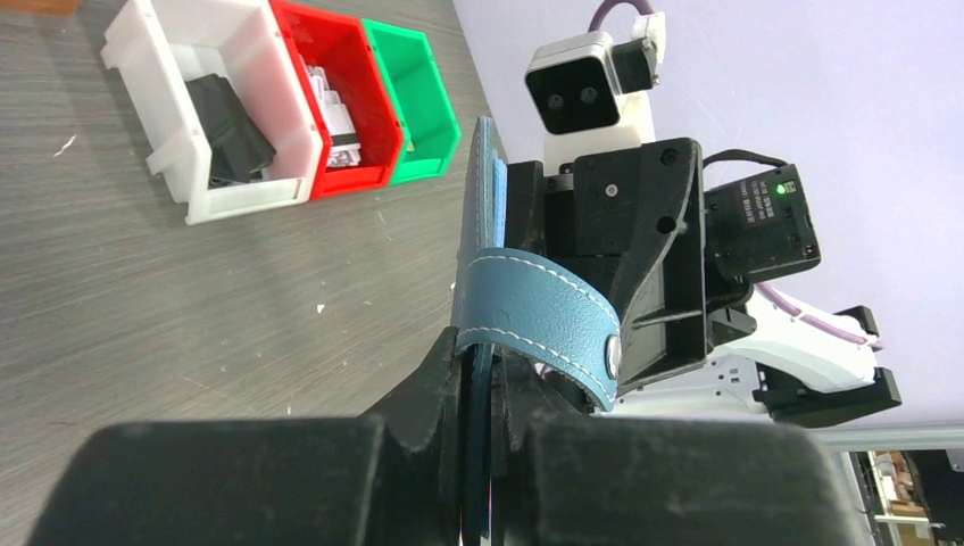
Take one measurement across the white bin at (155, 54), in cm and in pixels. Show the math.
Physical span ≈ 13.2 cm
Edges: (144, 129), (293, 70)
Span in pixels = √((293 − 144)² + (129 − 70)²) = 160 px
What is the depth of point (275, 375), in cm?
44.7
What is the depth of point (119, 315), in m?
0.359
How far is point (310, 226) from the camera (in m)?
0.518
